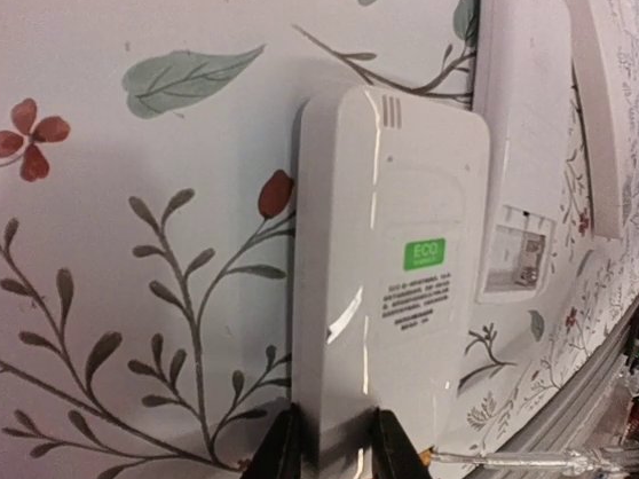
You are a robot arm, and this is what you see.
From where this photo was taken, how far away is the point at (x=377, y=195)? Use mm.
81 millimeters
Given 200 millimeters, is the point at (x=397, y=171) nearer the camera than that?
yes
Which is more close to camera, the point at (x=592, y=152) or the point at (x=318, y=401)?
the point at (x=318, y=401)
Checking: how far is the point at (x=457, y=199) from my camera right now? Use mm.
95 millimeters
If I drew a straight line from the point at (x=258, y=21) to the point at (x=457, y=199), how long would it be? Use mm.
65 millimeters
